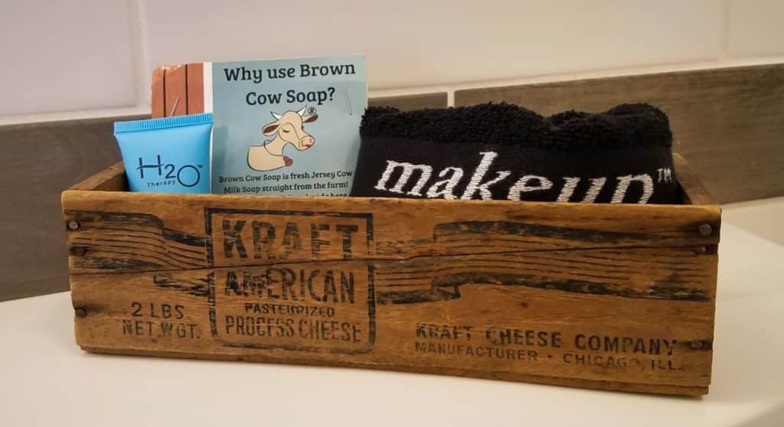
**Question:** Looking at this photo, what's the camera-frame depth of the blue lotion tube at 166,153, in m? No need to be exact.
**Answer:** 0.56 m

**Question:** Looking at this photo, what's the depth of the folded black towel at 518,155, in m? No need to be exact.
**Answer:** 0.52 m

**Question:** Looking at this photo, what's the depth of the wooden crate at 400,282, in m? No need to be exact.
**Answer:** 0.51 m

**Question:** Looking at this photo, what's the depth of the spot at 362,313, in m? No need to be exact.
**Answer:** 0.52 m

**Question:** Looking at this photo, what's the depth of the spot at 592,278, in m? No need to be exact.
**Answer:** 0.50 m

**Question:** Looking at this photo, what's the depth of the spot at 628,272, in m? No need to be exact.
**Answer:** 0.49 m

